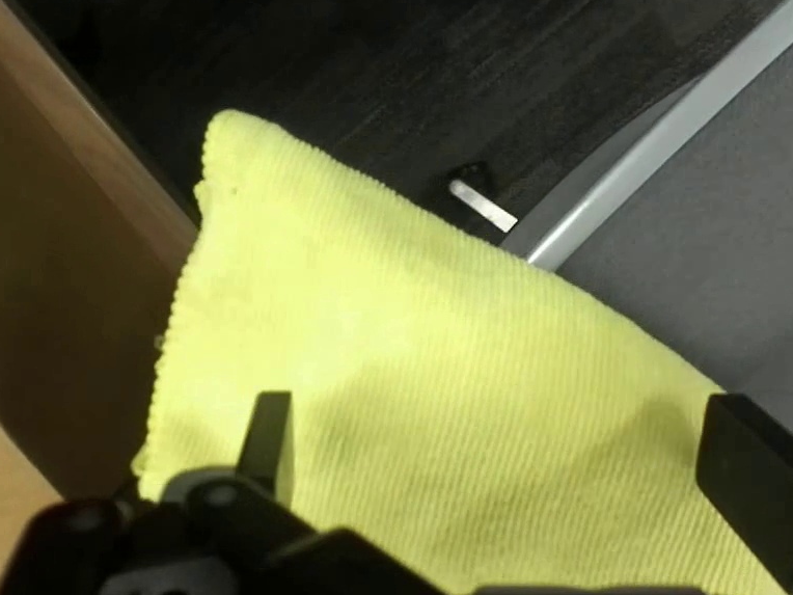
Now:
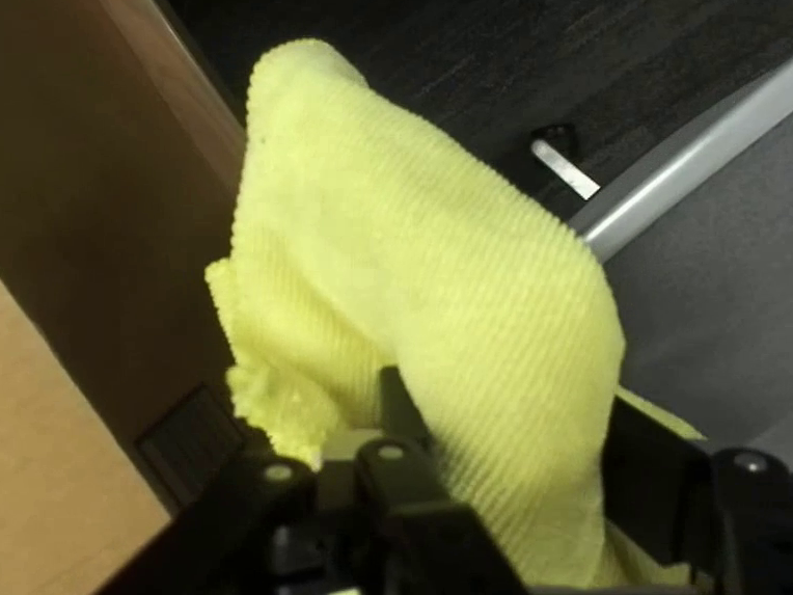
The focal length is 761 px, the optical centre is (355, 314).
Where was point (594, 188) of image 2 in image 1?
[512, 220]
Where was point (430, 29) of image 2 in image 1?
[341, 84]
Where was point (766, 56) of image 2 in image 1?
[654, 86]
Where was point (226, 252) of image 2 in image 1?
[166, 320]
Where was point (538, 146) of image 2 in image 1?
[455, 186]
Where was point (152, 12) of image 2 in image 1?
[72, 97]
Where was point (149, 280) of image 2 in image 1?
[95, 356]
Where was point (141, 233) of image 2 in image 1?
[82, 310]
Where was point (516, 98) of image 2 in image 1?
[430, 142]
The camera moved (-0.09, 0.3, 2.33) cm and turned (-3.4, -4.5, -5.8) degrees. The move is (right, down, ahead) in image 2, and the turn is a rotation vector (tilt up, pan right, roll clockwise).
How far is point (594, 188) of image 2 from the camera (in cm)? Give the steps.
In image 1: (512, 220)
Lens distortion: small
Corrected for the turn = (512, 220) rotated by (3.4, 4.5, 5.8) degrees = (588, 191)
Disparity in x = 588 - 594 = -6 px, too small to triangulate
Depth: about 108.7 cm
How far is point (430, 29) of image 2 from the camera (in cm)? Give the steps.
In image 1: (341, 84)
Lens distortion: small
Corrected for the turn = (341, 84) rotated by (3.4, 4.5, 5.8) degrees = (427, 36)
Disparity in y = 36 - 29 = 7 px, too small to triangulate
Depth: about 119.3 cm
